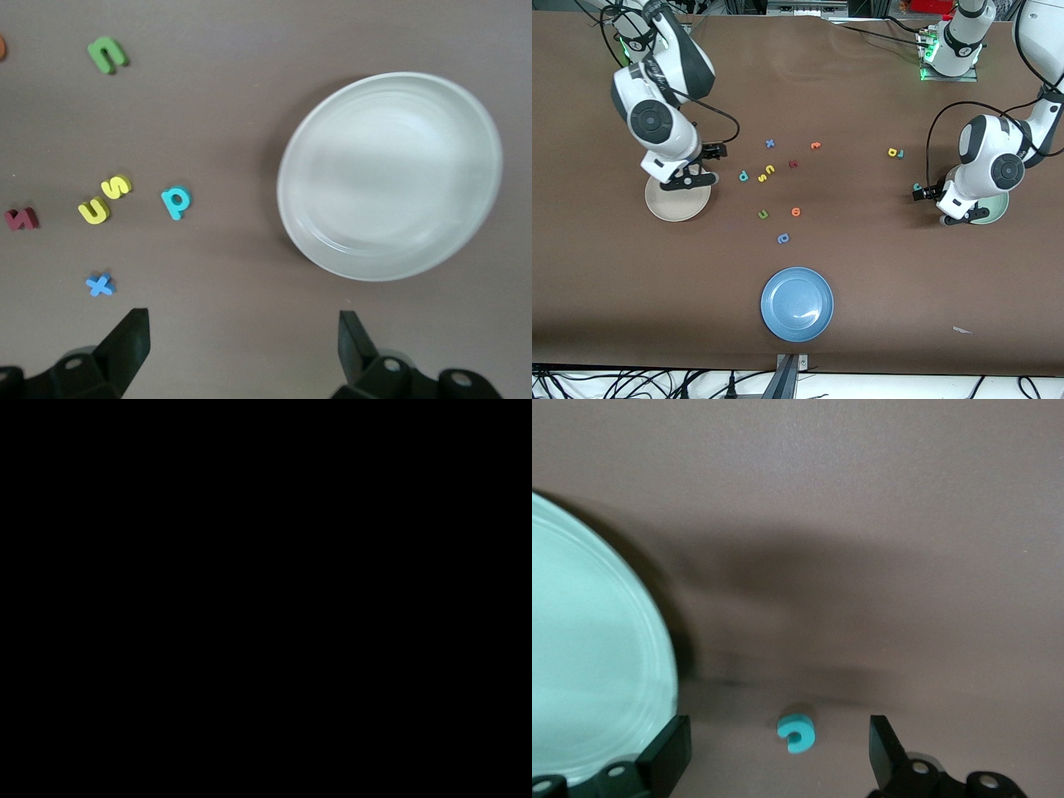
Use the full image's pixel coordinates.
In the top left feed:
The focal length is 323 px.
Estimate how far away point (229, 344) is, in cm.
39.2
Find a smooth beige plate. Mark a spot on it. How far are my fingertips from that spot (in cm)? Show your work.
Where the fingertips would meet: pixel (246, 318), depth ~ 16.4 cm
Smooth beige plate: pixel (390, 174), depth ~ 30.7 cm
Ahead = object depth - fingertip depth = 30.7 - 16.4 = 14.3 cm
Right of the fingertips ~ 12.8 cm
Down from the fingertips ~ -8.4 cm
Distance = sqrt(ahead**2 + right**2 + down**2) = sqrt(14.3**2 + 12.8**2 + (-8.4)**2) = 20.9 cm
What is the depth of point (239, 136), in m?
0.30
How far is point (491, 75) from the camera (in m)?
0.28
